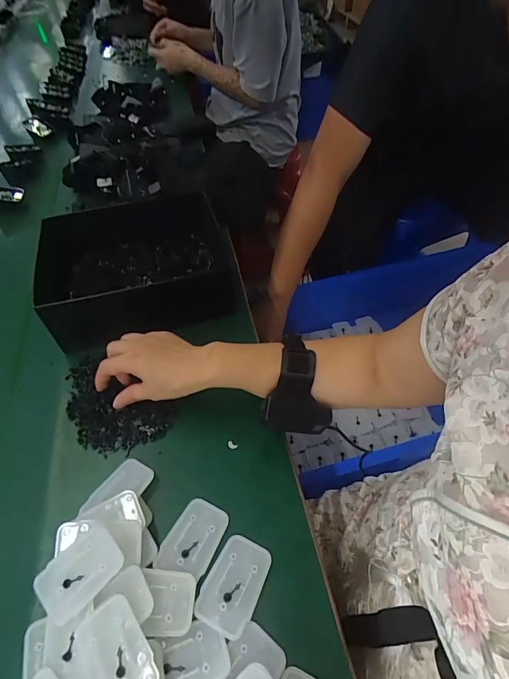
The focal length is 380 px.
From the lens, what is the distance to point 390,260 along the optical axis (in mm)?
1037

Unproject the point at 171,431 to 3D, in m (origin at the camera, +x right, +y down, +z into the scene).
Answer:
(-0.090, 0.101, 0.418)

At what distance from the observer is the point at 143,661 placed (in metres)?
0.28

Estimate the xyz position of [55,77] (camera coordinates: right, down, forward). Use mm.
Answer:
(-503, -661, 962)

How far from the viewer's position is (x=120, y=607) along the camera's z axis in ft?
0.98

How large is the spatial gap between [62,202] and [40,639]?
66.3 centimetres

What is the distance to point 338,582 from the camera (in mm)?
400

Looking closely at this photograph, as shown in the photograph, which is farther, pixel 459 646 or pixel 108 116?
pixel 108 116

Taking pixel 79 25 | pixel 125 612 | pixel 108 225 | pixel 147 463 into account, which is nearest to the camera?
pixel 125 612

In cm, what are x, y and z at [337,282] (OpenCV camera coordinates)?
(17.6, -12.2, 81.1)

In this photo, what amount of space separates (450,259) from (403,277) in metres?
0.10

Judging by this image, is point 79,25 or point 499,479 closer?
point 499,479

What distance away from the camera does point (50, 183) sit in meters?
0.77

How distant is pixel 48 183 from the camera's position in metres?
0.76

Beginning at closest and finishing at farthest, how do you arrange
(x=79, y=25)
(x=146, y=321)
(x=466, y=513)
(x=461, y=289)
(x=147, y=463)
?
(x=466, y=513)
(x=461, y=289)
(x=147, y=463)
(x=146, y=321)
(x=79, y=25)

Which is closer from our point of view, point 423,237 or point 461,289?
point 461,289

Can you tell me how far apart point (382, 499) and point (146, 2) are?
1707 millimetres

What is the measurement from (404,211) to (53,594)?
92.7 centimetres

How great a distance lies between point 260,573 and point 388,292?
2.207 feet

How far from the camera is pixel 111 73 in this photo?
1.04 m

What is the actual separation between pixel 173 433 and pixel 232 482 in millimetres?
85

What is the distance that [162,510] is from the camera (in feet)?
1.20

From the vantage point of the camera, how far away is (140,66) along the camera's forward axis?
3.418 feet
